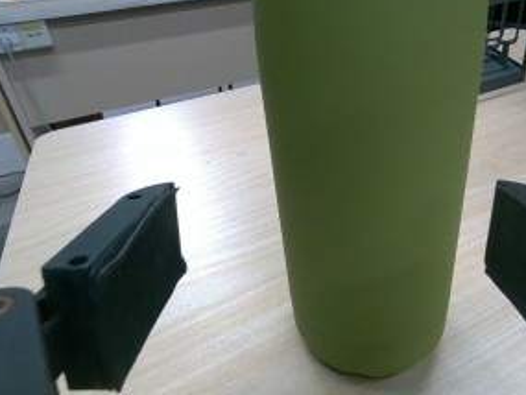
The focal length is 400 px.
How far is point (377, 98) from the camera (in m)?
0.109
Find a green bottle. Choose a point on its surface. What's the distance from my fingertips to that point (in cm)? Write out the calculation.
Where the fingertips would meet: pixel (336, 200), depth ~ 11.4 cm
Green bottle: pixel (370, 17), depth ~ 9.9 cm
Ahead = object depth - fingertip depth = 9.9 - 11.4 = -1.5 cm
Right of the fingertips ~ 0.7 cm
Down from the fingertips ~ -4.6 cm
Total distance = sqrt(ahead**2 + right**2 + down**2) = sqrt((-1.5)**2 + 0.7**2 + (-4.6)**2) = 4.9 cm
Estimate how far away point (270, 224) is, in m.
0.278
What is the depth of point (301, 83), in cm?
11.3
